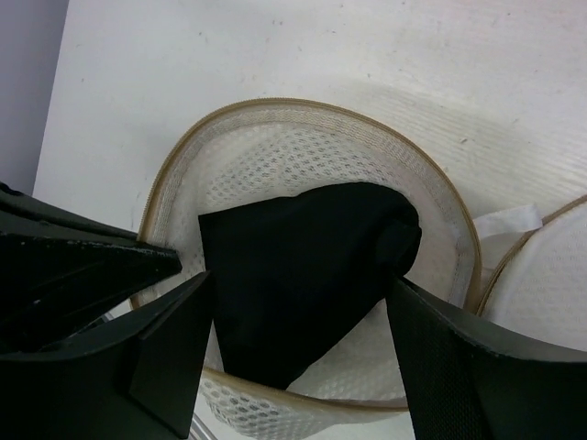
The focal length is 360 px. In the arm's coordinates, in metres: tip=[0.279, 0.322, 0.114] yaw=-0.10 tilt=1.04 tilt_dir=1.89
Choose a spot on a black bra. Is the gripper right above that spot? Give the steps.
Black bra: at (303, 256)
Spot straight below the gripper: (327, 265)
Error right in the picture: about -0.011 m
Error up in the picture: about 0.004 m
Picture right, in the arm's axes = (cos(yaw), sin(yaw)) = (cos(-0.10), sin(-0.10)) = (0.995, -0.100)
Picture up, in the arm's axes = (-sin(yaw), cos(yaw)) = (0.100, 0.995)
Move = error right * picture right + error up * picture up = -0.011 * (0.995, -0.100) + 0.004 * (0.100, 0.995) = (-0.011, 0.005) m
Goal = tip + move = (0.279, 0.322) + (-0.011, 0.005) = (0.268, 0.327) m
Length of the move = sqrt((-0.011)^2 + 0.005^2) = 0.012 m
Lined up (within 0.02 m)? 0.012 < 0.02, so yes
